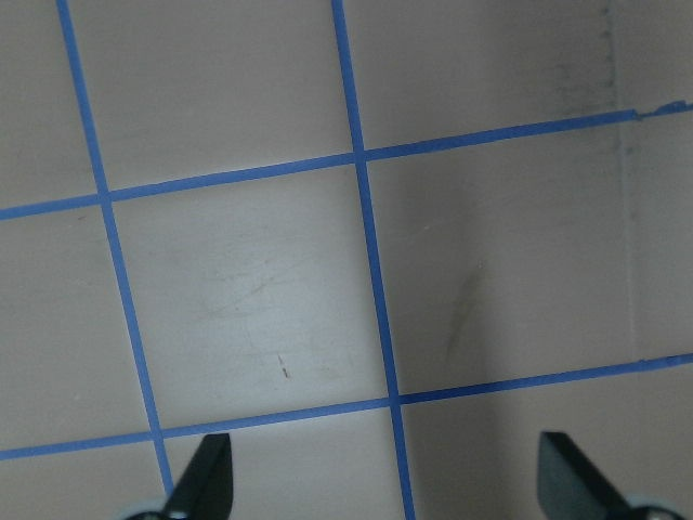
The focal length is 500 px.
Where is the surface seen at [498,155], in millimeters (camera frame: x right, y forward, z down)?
(135, 460, -95)

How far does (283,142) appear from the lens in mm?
461

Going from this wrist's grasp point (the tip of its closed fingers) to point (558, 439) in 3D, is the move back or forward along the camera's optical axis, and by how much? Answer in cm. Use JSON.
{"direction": "back", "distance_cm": 2.3}

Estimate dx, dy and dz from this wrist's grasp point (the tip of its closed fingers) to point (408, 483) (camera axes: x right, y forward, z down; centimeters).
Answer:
(4.7, 35.4, 17.2)

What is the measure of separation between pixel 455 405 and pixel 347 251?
18.9 centimetres

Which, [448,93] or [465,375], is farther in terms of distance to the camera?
[465,375]

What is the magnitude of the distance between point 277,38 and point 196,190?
15.5 centimetres

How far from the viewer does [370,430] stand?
506mm

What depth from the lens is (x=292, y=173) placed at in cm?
46.4

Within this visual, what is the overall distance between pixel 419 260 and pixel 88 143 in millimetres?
327

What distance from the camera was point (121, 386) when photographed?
19.66 inches

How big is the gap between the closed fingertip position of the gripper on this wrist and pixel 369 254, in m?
0.322

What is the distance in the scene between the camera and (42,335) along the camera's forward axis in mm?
491

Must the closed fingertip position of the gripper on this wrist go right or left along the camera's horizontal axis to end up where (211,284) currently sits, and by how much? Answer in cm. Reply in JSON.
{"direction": "left", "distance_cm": 14.6}

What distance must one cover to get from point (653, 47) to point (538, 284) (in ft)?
0.767

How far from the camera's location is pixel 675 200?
1.527 feet

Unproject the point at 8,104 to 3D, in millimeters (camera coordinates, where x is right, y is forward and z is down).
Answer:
(-314, 456, -142)

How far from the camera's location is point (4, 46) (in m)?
0.448

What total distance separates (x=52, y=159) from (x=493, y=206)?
412mm

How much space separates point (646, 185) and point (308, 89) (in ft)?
1.065

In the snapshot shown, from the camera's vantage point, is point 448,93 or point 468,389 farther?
point 468,389

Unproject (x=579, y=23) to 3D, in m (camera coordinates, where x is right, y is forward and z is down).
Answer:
(0.202, 0.441, -0.208)

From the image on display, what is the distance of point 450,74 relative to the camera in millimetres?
449

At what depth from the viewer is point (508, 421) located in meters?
0.503

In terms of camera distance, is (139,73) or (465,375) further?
(465,375)
